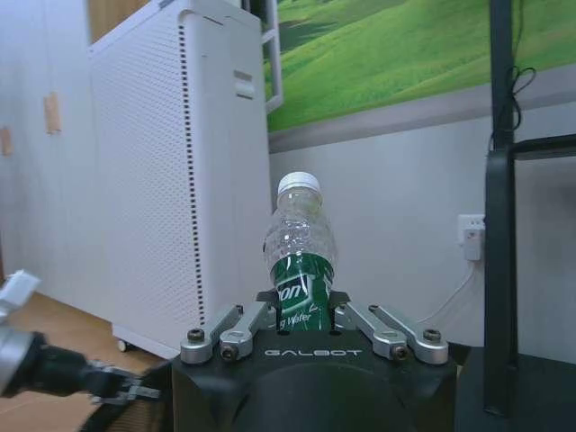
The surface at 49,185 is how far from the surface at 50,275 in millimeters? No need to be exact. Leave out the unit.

451

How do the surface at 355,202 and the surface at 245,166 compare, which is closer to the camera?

surface at 245,166

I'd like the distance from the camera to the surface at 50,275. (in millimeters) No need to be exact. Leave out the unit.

1720

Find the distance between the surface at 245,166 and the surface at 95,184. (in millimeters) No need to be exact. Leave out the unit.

657

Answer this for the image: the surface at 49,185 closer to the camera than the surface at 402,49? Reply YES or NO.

NO

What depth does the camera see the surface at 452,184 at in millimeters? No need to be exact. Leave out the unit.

978

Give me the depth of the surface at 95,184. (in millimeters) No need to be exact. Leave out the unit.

1300

